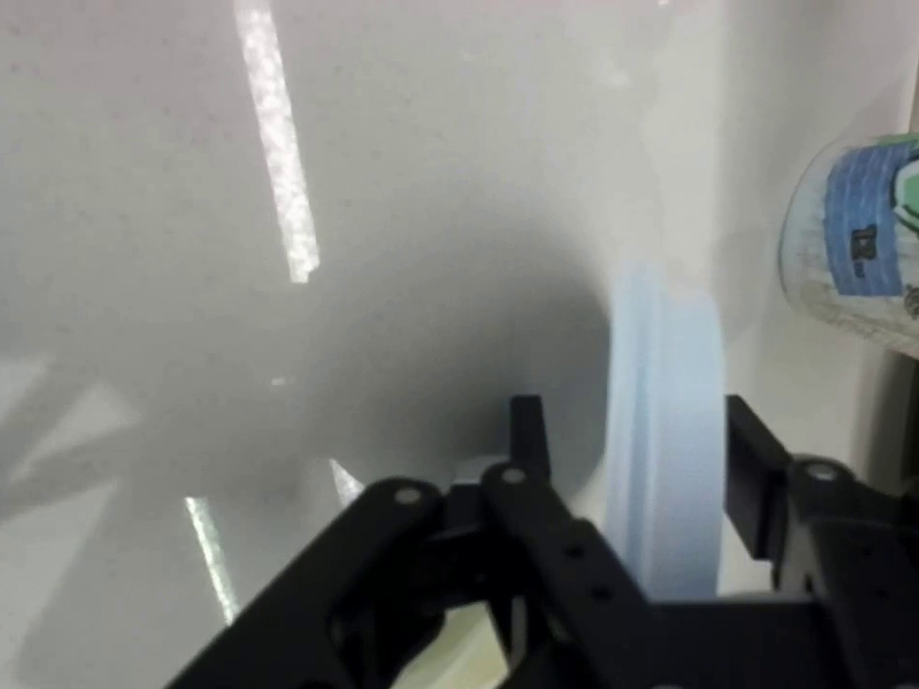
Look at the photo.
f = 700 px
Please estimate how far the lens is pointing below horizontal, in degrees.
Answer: 53 degrees
